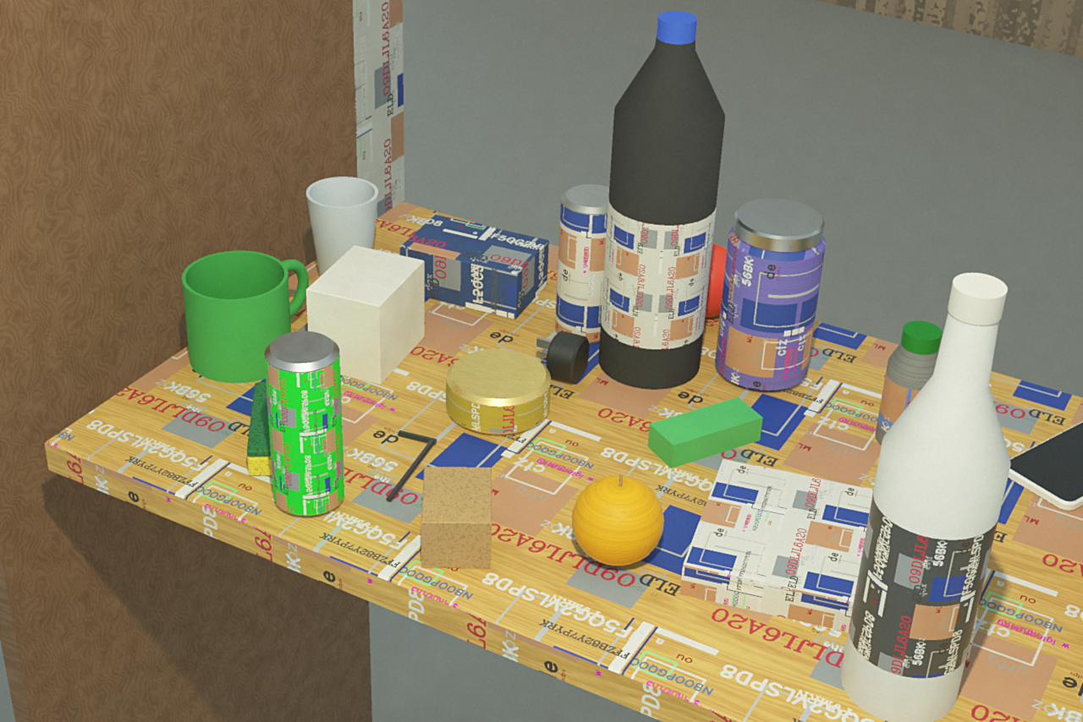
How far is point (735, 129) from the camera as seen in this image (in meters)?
3.79

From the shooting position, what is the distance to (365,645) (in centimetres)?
200.9

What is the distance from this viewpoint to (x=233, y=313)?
1312 mm

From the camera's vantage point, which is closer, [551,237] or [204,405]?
[204,405]

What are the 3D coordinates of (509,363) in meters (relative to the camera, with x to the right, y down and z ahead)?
(-0.026, 0.002, 1.323)

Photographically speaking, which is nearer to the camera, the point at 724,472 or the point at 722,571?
the point at 722,571

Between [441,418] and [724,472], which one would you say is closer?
[724,472]

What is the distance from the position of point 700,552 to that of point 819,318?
196.8 centimetres

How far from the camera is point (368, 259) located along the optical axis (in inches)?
54.24

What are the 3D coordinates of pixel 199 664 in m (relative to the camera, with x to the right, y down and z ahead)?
(-0.356, 0.316, 1.678)

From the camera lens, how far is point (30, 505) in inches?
53.91

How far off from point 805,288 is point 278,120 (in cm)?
53.9

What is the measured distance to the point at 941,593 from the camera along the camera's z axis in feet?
3.20

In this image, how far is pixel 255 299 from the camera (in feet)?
4.30

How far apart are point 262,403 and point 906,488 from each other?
54.8cm

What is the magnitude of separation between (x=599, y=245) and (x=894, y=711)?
0.50 metres

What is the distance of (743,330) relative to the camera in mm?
1334
